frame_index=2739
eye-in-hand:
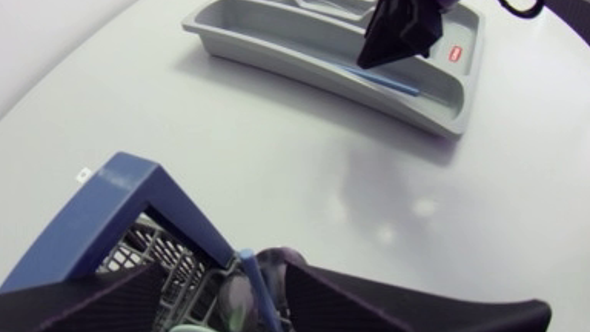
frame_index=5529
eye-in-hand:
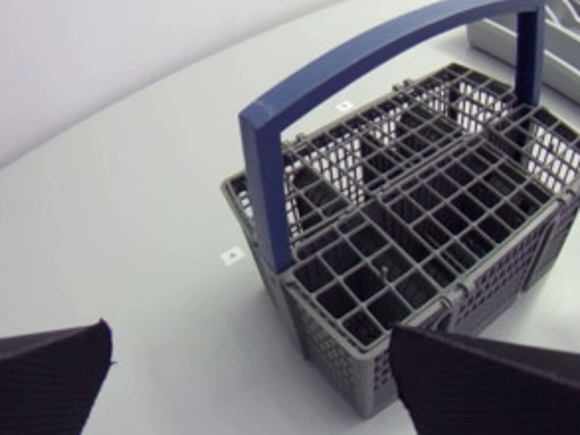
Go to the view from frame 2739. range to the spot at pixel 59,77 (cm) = 48
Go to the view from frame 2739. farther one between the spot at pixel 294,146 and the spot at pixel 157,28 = spot at pixel 157,28
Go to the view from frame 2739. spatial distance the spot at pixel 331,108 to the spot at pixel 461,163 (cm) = 17
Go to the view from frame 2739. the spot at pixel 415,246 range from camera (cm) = 32
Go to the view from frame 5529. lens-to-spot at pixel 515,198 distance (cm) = 24
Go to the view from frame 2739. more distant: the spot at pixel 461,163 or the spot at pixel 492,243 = spot at pixel 461,163
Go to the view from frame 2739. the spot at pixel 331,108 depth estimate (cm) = 42
